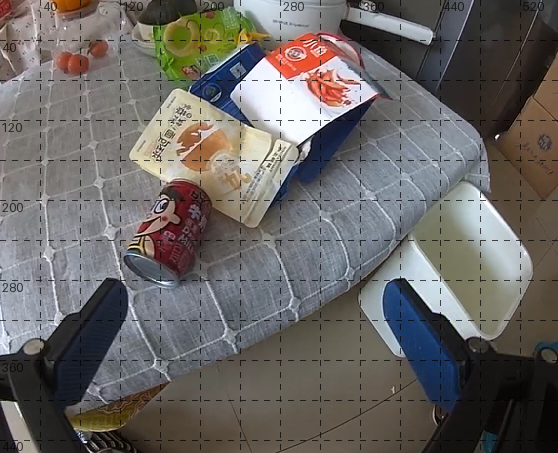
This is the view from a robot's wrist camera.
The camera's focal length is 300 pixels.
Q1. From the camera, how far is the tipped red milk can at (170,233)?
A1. about 22.4 cm

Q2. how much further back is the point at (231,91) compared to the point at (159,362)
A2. about 10.7 cm

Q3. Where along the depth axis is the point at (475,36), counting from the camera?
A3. about 49.5 cm

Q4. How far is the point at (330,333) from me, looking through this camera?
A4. about 56.3 cm

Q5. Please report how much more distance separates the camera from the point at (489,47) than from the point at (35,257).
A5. about 31.8 cm

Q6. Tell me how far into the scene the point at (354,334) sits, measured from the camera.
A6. about 56.8 cm

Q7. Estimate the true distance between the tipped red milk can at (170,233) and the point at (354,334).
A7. about 46.8 cm

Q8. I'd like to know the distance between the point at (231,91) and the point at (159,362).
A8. about 31.0 cm

